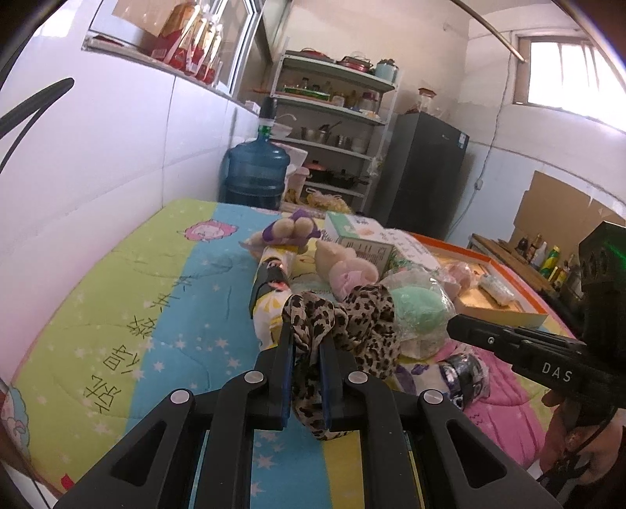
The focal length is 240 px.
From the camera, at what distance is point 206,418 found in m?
0.06

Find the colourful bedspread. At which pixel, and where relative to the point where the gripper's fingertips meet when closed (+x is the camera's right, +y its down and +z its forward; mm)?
(156,313), offset (-138, 7, 54)

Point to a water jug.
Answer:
[254,168]

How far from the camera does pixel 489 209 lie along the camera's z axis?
5.230 feet

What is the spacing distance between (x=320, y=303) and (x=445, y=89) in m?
3.00

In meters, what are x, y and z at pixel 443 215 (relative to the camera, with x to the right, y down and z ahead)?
(1.284, -0.495, 2.017)

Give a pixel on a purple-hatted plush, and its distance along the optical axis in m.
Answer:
(294, 227), 0.232 m

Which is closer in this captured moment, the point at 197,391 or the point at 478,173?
the point at 197,391

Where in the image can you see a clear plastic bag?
(418,313)

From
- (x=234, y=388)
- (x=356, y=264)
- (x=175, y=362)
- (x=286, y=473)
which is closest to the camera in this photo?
(x=234, y=388)

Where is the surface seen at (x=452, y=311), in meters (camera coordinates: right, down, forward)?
(0.123, 0.037, 0.178)

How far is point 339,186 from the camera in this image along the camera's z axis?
2063 mm

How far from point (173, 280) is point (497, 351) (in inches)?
11.69

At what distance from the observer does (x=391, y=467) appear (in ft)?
0.13

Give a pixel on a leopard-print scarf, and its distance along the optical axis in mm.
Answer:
(367, 313), 140 mm

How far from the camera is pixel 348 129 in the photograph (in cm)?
202.5

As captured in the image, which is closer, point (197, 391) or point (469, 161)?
point (197, 391)

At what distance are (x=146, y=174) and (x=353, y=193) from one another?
6.302 feet

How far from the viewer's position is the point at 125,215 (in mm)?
288

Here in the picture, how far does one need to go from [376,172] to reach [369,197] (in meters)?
0.43

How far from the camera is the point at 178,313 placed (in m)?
0.19

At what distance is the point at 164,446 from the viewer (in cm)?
4.2
